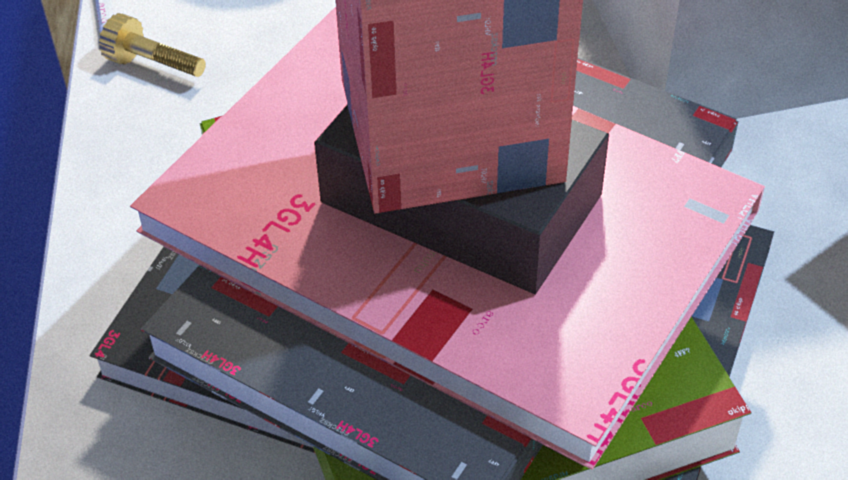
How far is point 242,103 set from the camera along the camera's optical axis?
1.833ft

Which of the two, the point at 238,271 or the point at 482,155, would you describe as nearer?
the point at 482,155

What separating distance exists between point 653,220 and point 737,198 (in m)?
0.034

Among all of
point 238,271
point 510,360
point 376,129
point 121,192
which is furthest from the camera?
point 121,192

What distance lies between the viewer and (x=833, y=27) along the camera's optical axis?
2.053 feet

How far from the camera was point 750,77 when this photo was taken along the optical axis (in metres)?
0.638

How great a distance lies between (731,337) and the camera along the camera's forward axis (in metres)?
0.555

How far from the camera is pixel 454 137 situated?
45.3 centimetres

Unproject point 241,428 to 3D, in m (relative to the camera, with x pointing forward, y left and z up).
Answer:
(0.549, 0.072, -0.075)

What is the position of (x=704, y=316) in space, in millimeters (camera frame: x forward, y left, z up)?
(562, -114, -31)

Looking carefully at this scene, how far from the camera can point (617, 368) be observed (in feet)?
1.548

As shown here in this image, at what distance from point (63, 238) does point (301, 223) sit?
15.1cm

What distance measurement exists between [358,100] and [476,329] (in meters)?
0.090

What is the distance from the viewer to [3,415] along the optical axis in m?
1.254

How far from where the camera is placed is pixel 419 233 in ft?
1.649

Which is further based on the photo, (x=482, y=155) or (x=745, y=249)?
(x=745, y=249)

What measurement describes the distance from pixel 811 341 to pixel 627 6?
188mm
